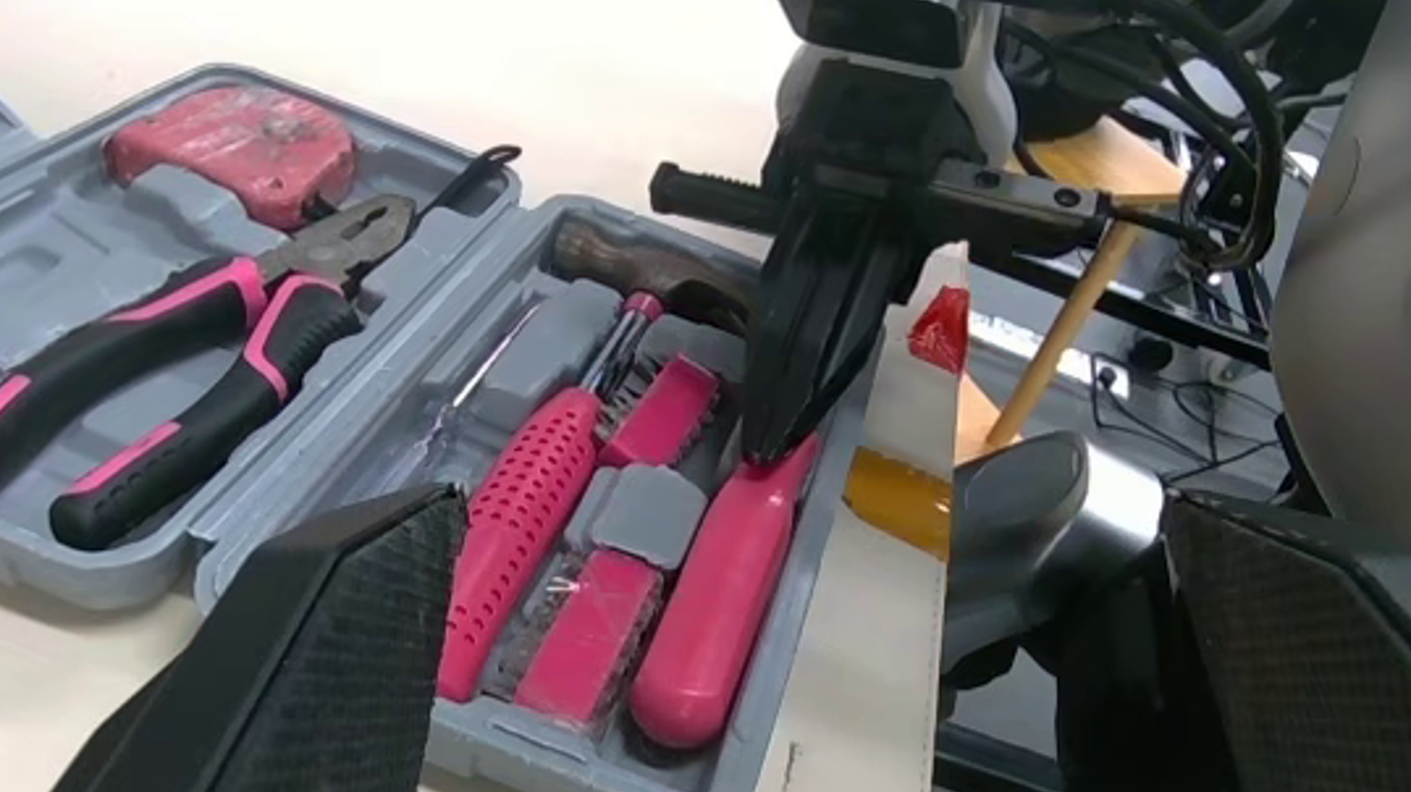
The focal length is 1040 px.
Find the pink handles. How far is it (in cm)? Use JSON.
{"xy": [706, 583], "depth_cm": 23.7}
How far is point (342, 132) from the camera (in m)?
0.337
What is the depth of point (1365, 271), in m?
0.248
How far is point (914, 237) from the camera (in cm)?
28.0
